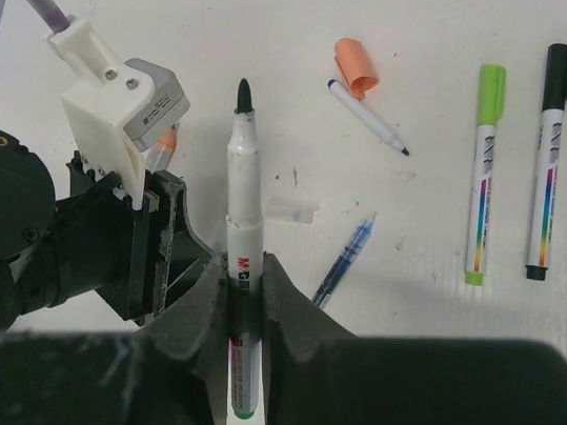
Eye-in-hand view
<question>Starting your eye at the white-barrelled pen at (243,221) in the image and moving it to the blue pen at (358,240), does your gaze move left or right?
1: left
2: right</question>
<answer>2</answer>
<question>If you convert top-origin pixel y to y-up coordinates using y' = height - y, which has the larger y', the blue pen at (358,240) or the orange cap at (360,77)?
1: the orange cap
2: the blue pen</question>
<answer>1</answer>
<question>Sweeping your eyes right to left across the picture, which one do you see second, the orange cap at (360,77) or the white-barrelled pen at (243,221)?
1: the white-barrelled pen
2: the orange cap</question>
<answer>1</answer>
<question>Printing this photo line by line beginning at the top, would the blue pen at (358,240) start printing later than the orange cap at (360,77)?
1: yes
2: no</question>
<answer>1</answer>
